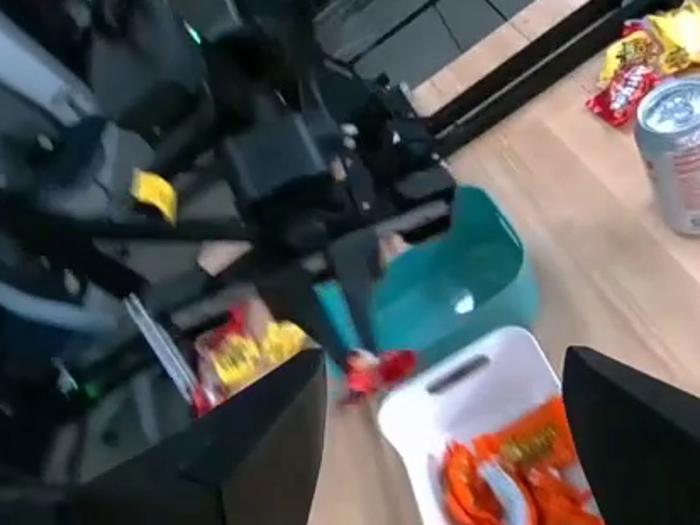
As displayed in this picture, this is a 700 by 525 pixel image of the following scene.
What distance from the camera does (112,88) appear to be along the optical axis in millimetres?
292

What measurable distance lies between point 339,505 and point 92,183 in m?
3.095

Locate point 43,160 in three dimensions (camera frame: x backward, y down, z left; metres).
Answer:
(-3.238, -0.570, 1.704)

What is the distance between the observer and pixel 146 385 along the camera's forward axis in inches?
85.60

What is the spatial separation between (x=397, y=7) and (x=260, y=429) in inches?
122.93

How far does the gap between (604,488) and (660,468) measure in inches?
0.71

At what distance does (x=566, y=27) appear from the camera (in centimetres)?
67.1

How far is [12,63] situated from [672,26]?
3.541 metres

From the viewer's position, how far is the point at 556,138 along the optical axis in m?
0.602

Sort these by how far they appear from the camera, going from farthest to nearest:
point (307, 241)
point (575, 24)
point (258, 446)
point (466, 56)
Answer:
point (466, 56)
point (575, 24)
point (307, 241)
point (258, 446)

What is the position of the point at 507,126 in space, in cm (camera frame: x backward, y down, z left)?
(-66.2, -16.7, -19.3)

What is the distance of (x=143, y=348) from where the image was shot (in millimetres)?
837

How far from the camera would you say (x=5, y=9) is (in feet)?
10.406

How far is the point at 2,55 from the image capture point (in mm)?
3169

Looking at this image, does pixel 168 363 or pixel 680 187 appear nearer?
pixel 680 187

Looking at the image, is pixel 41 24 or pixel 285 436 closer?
pixel 285 436

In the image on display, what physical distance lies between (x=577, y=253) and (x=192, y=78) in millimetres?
373

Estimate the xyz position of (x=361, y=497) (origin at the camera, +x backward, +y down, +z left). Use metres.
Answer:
(-0.496, 0.214, -0.011)

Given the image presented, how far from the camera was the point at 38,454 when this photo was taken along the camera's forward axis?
8.079 ft

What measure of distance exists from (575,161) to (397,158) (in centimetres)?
21.7

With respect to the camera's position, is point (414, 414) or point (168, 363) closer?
point (414, 414)

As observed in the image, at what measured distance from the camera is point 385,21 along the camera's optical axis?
2.864m

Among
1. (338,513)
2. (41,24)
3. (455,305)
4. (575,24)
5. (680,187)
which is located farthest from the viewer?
(41,24)
